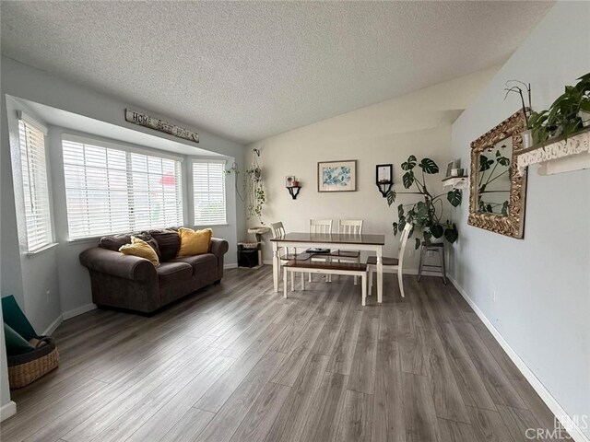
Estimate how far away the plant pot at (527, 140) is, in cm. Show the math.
Endpoints: (526, 129), (527, 148)
True span ≈ 11.8 cm
Span in the image = √((527 − 526)² + (148 − 129)²) = 19 px
Focal length ≈ 270 px
Depth = focal length × true span ÷ span in the image = 270 × 11.8 ÷ 19 = 167.7 cm
